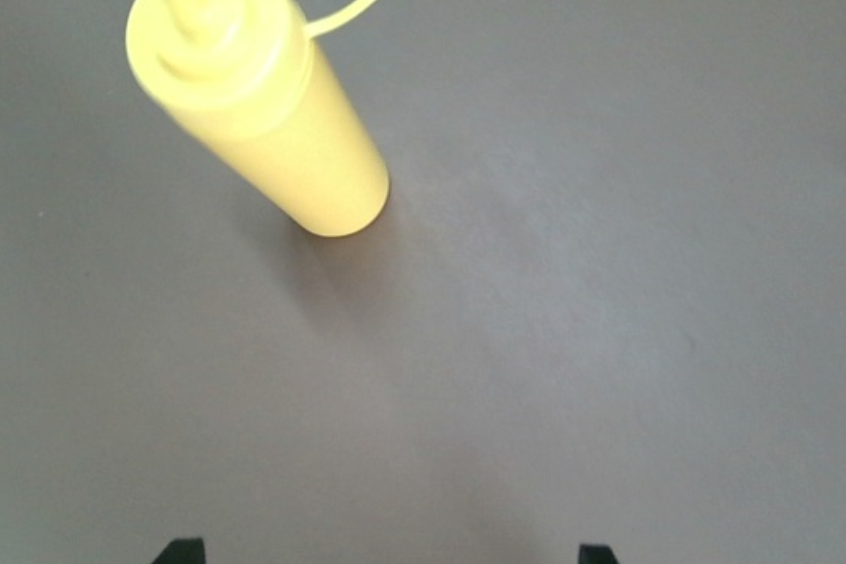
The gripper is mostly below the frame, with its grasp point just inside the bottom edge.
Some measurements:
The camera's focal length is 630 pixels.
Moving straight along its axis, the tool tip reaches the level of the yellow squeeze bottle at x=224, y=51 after 6.2 centimetres.
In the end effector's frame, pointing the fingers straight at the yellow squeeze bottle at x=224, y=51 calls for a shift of 6.0 centimetres to the left and 14.5 centimetres up.
